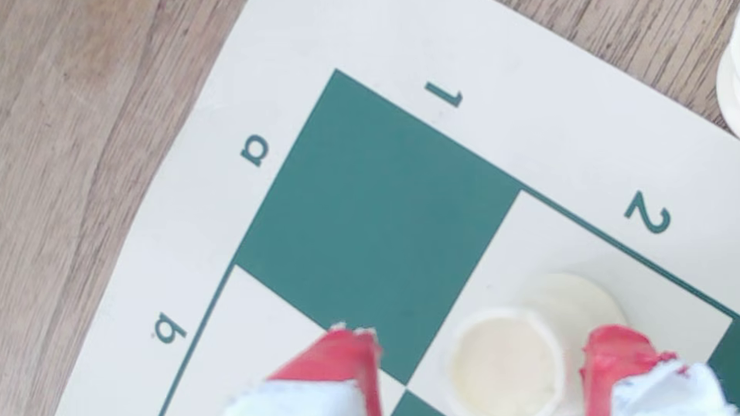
> How much distance separates the camera from the surface at [543, 226]? Use cm. A rough figure will do.
14
> Which of the surface at [103, 315] or the surface at [543, 245] is the shorter distance from the camera?
surface at [543, 245]
> Would you say the surface at [506, 257] or the surface at [156, 11] is farther from the camera?
surface at [156, 11]
> Determine the distance from the surface at [156, 11] to the surface at [726, 131]. Use cm. A rough figure will do.
11
> Is it the case that the surface at [229, 327] is closer to the camera than the surface at [726, 131]? Reply YES or NO.
NO
